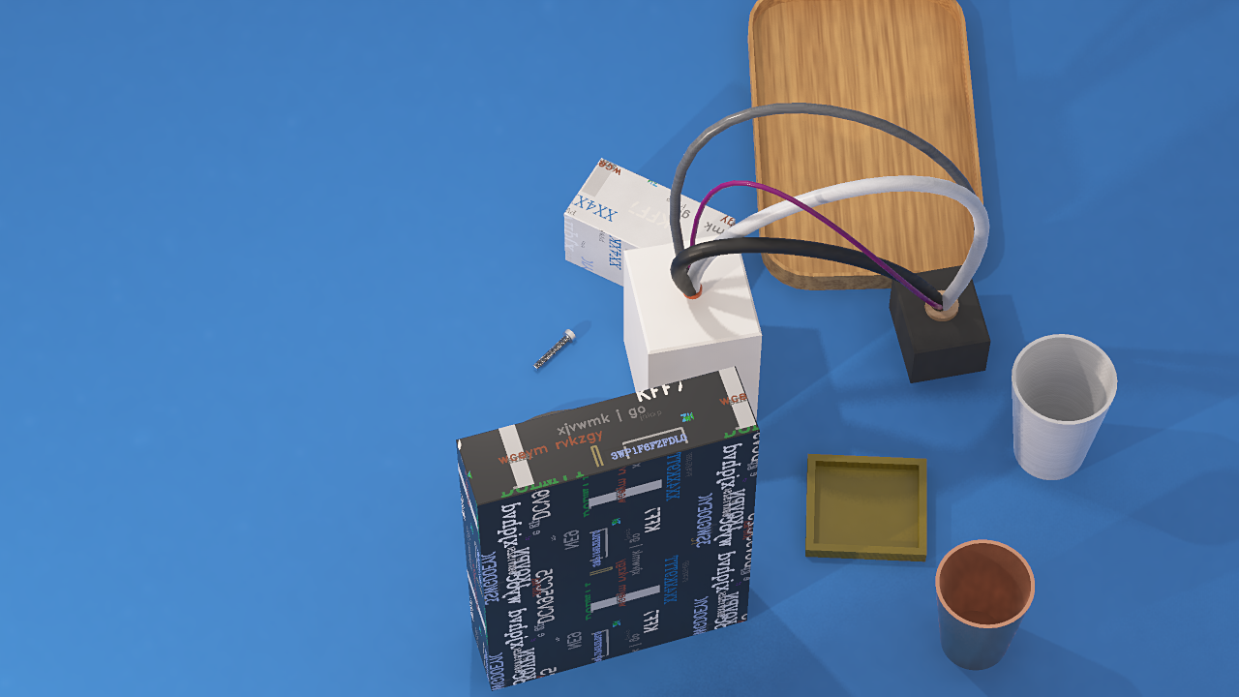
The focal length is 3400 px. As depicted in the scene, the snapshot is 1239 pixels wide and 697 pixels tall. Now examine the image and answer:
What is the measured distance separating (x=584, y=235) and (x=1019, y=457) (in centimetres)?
40.3

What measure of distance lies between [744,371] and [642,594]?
0.22m

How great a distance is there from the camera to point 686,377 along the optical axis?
269.4 centimetres

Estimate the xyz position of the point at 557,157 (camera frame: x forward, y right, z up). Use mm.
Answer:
(2918, -54, 164)

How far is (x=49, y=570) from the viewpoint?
106.73 inches

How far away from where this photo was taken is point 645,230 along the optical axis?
9.163 feet

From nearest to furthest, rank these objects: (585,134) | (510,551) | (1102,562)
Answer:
1. (510,551)
2. (1102,562)
3. (585,134)

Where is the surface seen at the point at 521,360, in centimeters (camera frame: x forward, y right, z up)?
(281.2, -8.1, -1.0)

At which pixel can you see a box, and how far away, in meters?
[610,527], 2.484 meters

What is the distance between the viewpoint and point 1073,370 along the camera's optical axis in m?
2.72

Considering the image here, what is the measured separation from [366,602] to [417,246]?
0.34 metres

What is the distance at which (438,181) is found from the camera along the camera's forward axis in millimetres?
2905

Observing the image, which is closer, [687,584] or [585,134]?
[687,584]

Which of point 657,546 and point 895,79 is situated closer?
point 657,546

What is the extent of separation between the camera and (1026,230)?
2878mm

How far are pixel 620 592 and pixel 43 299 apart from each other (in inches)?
23.48

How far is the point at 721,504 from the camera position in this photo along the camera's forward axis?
2.51 meters

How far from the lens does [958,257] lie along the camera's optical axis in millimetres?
2860
